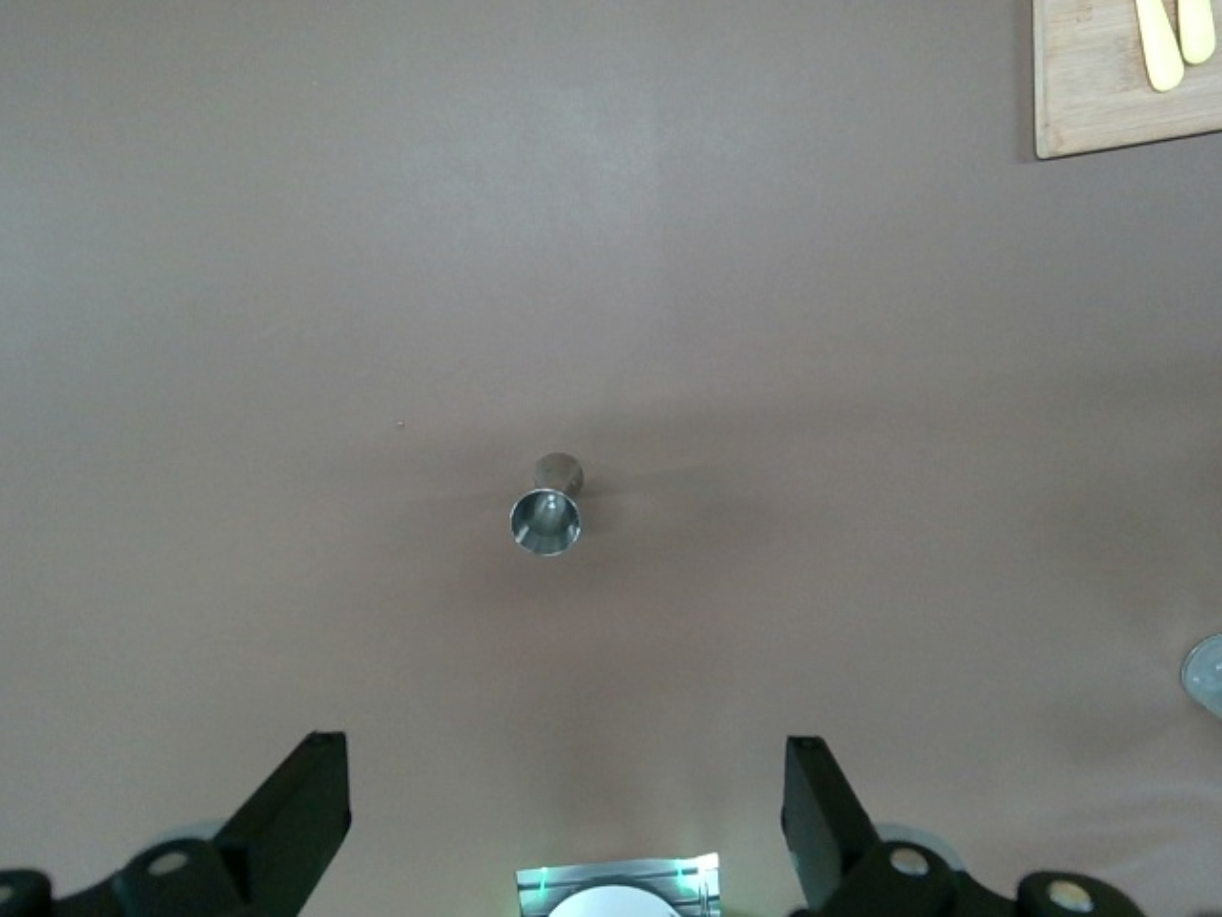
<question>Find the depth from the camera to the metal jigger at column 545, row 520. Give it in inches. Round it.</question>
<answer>21 in</answer>
